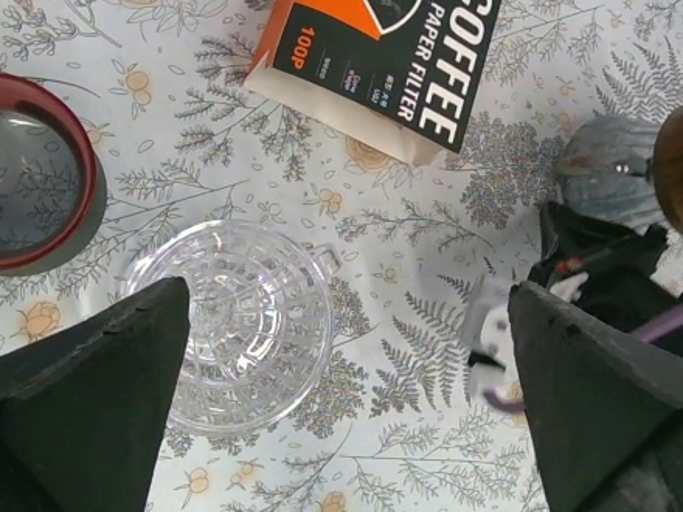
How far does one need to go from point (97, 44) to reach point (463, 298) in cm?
30.0

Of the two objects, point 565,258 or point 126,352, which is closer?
point 126,352

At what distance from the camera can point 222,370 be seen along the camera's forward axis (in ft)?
1.255

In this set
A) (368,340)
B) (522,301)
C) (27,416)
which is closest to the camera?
(27,416)

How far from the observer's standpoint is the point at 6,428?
7.4 centimetres

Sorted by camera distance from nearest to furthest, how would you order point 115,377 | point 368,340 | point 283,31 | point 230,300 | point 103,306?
point 115,377 < point 283,31 < point 103,306 < point 230,300 < point 368,340

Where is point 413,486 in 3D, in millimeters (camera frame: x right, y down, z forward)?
(52, 164, 440)

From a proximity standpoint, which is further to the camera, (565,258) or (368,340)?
(368,340)

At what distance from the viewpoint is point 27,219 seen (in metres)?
0.336

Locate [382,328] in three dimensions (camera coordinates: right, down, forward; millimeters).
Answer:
(29, 50, 426)

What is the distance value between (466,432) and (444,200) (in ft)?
0.567

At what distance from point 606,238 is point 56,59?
1.217 ft

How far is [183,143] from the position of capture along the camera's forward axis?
0.368 metres

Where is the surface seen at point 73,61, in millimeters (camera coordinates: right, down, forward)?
(-154, -112, 342)

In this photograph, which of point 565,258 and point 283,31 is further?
point 565,258

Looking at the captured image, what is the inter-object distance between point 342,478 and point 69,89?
30.1cm

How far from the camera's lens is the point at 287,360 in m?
0.399

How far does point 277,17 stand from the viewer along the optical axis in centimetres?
36.0

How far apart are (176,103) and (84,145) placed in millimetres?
138

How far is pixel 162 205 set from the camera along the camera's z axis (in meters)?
0.364

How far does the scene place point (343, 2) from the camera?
342 millimetres

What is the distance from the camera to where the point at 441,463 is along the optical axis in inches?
17.67

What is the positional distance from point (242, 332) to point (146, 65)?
0.174m
